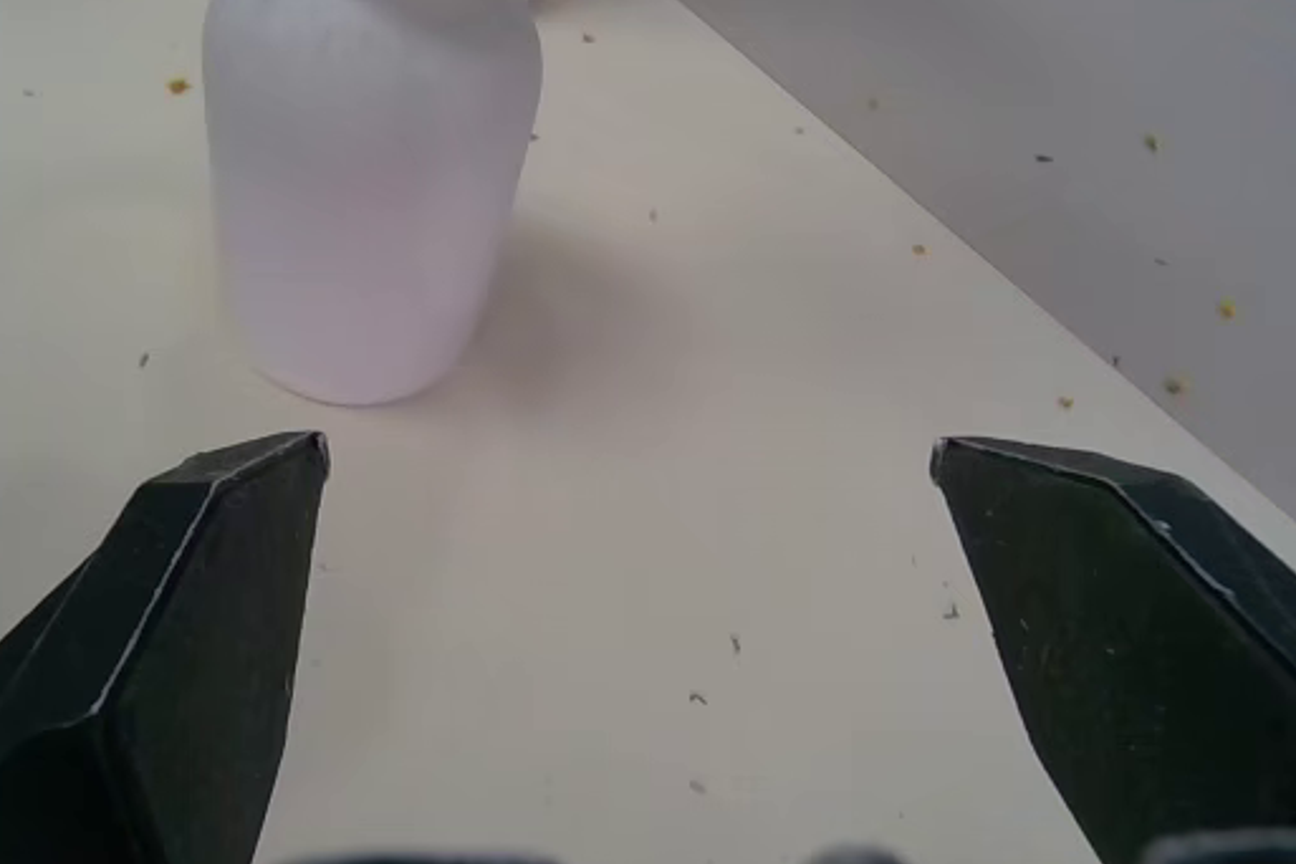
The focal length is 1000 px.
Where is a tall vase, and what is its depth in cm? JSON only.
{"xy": [370, 44], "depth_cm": 19.6}
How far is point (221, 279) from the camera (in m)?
0.293
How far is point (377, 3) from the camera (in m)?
0.193
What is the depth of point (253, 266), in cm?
24.6
